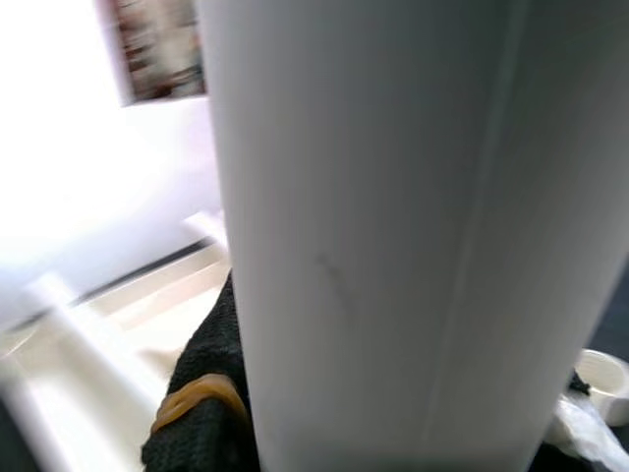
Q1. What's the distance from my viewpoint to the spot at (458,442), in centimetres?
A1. 6 cm.

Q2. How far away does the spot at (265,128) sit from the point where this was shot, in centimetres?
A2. 5 cm.

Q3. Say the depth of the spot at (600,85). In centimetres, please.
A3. 4 cm.

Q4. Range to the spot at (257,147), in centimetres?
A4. 5 cm.

